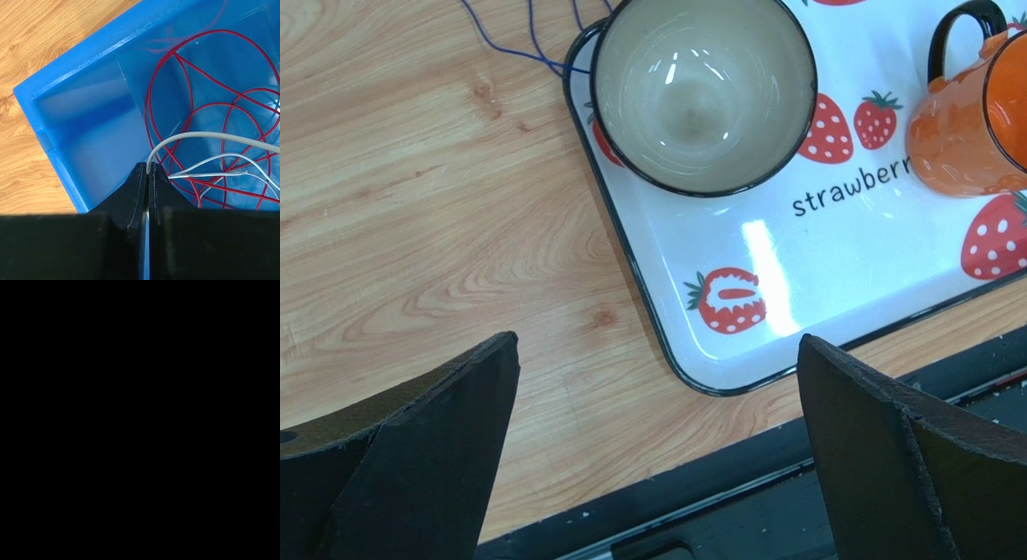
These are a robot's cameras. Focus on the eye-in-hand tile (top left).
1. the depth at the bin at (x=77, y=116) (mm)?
170 mm
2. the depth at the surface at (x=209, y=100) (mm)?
211 mm
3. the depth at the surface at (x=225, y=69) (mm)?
196 mm
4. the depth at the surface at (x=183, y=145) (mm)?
232 mm
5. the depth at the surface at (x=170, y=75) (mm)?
214 mm
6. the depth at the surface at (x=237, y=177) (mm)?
222 mm
